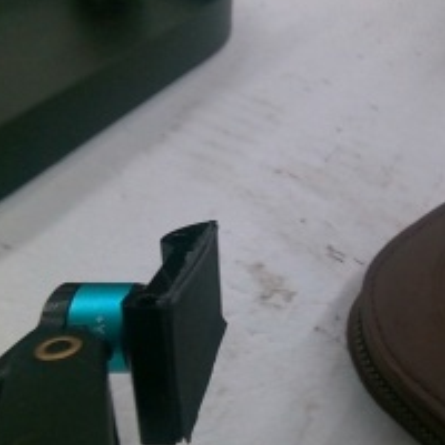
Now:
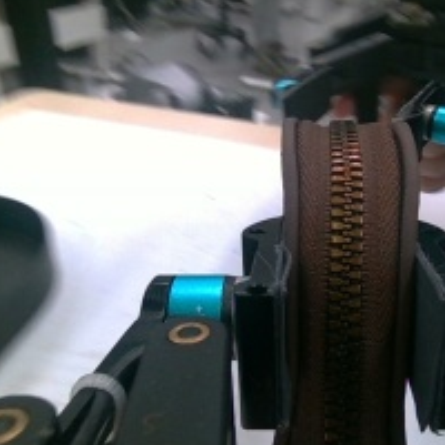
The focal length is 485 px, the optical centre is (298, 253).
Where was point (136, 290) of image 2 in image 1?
[306, 59]
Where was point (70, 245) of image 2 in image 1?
[245, 9]
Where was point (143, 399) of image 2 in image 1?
on the gripper
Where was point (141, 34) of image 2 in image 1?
out of view
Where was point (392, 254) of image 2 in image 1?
moved
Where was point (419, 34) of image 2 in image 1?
out of view
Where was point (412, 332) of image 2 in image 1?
on the gripper
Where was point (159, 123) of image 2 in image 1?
out of view
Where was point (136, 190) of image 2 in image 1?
out of view
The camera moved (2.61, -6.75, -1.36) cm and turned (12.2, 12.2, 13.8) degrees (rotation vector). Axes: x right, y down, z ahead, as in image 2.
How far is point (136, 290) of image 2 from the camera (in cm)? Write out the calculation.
Same point in image 1: (306, 59)
Lens distortion: small
With the camera's turn undone = (306, 59) rotated by (-12.2, -12.2, -13.8) degrees = (171, 182)
Disparity in y = 182 - 290 = -108 px
Pixels from centre = 182 - 253 = -71 px
Depth = (focal length × move down - pixels from centre × move ahead) / disparity = (485 × (-6.75) - (-71) × (-1.36)) / (-108) = (-3273.75 - 96.56) / (-108) = -3370.31 / (-108) = 31.2 cm
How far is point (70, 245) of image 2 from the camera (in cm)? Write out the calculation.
Same point in image 1: (245, 9)
Lens distortion: small
With the camera's turn undone = (245, 9) rotated by (-12.2, -12.2, -13.8) degrees = (101, 148)
Disparity in y = 148 - 245 = -97 px
Pixels from centre = 148 - 253 = -105 px
Depth = (focal length × move down - pixels from centre × move ahead) / disparity = (485 × (-6.75) - (-105) × (-1.36)) / (-97) = (-3273.75 - 142.8) / (-97) = -3416.55 / (-97) = 35.2 cm
